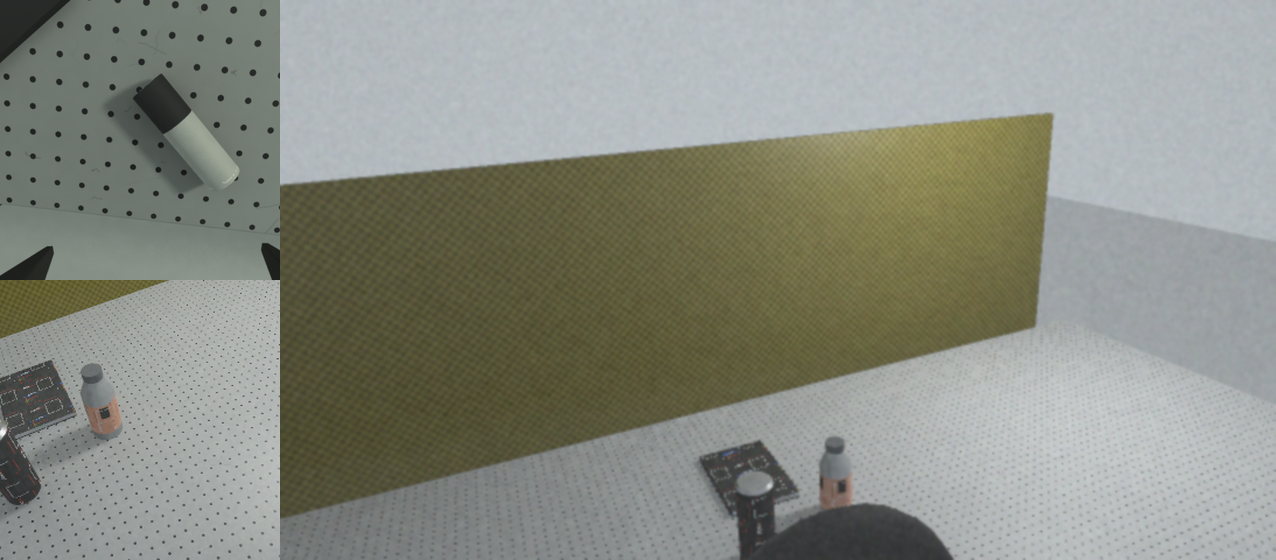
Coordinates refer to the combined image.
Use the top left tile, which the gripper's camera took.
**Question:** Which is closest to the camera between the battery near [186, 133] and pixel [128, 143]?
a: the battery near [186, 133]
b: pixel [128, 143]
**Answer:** a

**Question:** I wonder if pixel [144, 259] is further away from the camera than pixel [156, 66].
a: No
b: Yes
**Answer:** b

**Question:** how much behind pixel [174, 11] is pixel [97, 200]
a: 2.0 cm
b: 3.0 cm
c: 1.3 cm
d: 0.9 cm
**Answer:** b

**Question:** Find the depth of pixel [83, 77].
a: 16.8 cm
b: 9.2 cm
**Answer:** a

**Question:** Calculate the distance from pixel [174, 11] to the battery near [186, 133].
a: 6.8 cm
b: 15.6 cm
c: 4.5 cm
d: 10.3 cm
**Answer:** a

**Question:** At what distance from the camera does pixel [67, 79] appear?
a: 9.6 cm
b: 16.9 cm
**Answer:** b

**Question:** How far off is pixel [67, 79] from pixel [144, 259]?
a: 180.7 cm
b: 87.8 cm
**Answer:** b

